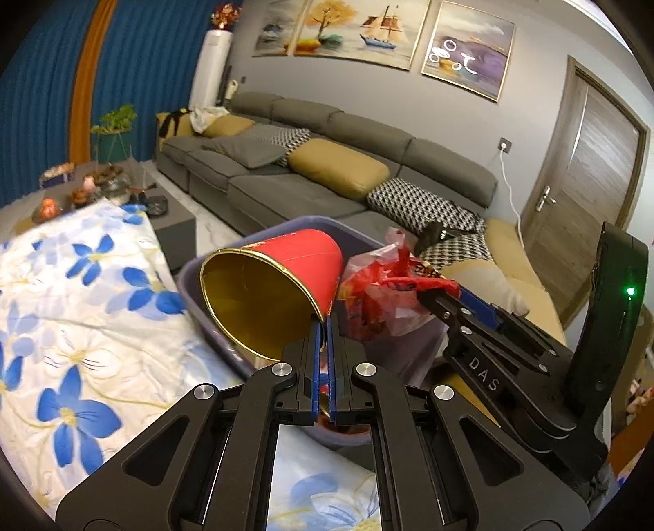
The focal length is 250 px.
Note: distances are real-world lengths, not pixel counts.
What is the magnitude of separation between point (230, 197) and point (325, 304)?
4.590 ft

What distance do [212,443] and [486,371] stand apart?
106 mm

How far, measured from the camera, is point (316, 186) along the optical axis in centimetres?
153.5

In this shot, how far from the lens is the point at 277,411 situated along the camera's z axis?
6.5cm

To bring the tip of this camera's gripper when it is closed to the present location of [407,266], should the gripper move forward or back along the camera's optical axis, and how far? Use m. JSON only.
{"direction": "forward", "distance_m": 0.034}

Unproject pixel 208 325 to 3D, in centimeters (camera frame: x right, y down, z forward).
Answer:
(-9.0, 5.1, 17.4)

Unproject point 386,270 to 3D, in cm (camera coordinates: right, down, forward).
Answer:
(4.1, 0.7, 16.0)

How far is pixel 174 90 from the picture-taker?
2.077 meters

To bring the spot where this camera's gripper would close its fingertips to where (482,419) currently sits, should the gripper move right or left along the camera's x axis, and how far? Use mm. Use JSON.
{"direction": "right", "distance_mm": 47}

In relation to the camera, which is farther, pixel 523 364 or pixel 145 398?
pixel 145 398

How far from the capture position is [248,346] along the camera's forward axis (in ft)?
0.455

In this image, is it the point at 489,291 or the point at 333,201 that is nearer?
the point at 489,291

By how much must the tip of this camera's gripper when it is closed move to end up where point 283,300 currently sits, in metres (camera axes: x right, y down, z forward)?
(-0.026, -0.008, 0.028)

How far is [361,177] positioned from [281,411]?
4.817 feet

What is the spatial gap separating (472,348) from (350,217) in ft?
3.863

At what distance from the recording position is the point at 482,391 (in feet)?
0.262

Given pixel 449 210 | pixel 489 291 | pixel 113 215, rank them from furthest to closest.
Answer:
pixel 449 210 → pixel 489 291 → pixel 113 215

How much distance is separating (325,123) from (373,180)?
70.7 cm

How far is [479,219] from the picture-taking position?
3.833ft

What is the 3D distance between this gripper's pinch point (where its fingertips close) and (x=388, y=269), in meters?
0.059

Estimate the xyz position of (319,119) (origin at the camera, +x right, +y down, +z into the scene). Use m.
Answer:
(-0.035, -1.100, 1.731)

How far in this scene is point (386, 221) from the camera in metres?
1.302

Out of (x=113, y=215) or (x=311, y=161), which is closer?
(x=113, y=215)

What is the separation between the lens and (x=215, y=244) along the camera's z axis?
1379mm

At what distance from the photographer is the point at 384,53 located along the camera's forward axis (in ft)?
4.628

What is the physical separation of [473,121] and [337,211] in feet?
3.896

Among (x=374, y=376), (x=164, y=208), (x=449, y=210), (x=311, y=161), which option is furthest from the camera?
(x=311, y=161)
